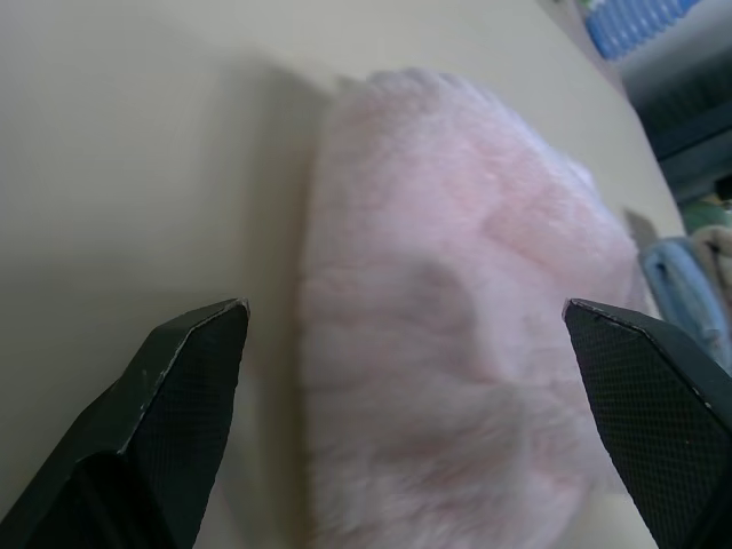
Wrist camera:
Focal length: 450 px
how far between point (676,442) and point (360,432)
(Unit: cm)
5 centimetres

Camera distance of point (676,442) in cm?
7 centimetres

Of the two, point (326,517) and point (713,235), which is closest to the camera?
point (326,517)

